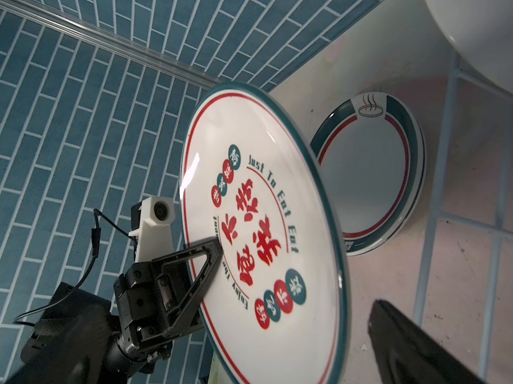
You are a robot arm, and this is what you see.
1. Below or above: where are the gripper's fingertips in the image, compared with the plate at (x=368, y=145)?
below
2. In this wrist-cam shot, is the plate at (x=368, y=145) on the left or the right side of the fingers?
right
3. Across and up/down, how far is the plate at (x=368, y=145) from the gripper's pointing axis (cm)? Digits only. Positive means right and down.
18.1, 5.5
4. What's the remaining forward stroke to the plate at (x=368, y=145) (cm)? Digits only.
26.6
